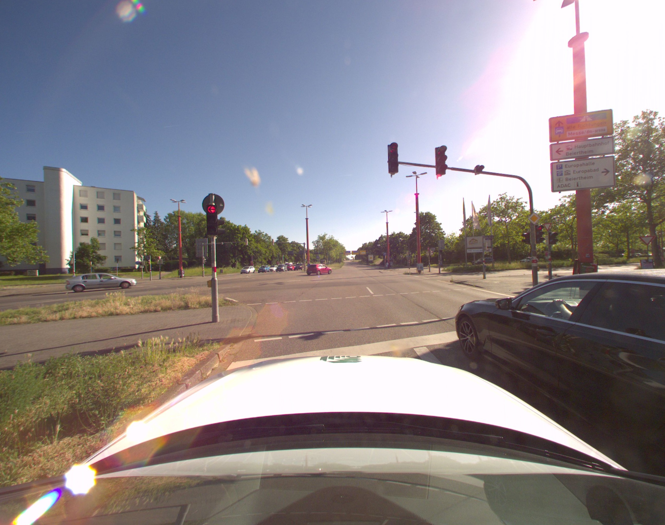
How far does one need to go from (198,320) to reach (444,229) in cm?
6712

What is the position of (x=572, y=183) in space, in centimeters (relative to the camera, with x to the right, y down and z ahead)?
(904, -294, 956)

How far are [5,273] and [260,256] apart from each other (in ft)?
157

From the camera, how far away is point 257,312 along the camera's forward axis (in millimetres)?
8172

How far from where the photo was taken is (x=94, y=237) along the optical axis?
53.5 metres

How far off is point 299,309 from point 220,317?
256cm

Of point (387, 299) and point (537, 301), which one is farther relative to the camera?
point (387, 299)

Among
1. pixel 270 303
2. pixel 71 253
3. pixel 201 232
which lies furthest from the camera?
pixel 201 232

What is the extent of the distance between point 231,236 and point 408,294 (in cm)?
6086

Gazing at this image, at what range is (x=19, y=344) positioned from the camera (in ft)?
17.6

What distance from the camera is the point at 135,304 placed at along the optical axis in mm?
9160

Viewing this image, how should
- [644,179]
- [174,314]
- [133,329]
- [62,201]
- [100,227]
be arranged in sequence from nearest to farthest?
[133,329] → [174,314] → [644,179] → [62,201] → [100,227]

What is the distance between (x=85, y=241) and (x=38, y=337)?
66212mm

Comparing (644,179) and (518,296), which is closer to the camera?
(518,296)

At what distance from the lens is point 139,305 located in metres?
9.01

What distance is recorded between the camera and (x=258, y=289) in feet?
50.6

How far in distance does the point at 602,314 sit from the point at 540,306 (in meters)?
0.74

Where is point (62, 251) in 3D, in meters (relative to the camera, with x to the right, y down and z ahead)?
(-53.14, -1.92, 48.14)

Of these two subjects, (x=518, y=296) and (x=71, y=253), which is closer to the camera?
(x=518, y=296)

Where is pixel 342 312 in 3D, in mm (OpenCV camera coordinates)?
(173, 1621, 7952)

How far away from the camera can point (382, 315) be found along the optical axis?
7295mm

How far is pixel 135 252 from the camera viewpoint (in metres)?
58.4

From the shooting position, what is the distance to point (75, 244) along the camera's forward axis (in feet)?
171
